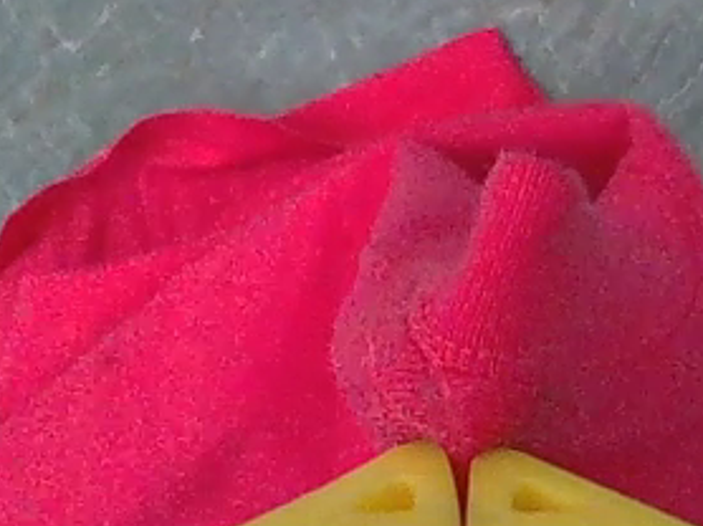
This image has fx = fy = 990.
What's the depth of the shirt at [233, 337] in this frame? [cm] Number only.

36.4

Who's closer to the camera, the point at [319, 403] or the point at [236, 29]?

point at [319, 403]

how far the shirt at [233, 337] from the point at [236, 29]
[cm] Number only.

14.3

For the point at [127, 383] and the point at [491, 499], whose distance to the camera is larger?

point at [127, 383]

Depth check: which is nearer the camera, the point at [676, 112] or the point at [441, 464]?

point at [441, 464]

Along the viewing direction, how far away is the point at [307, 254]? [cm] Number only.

35.3

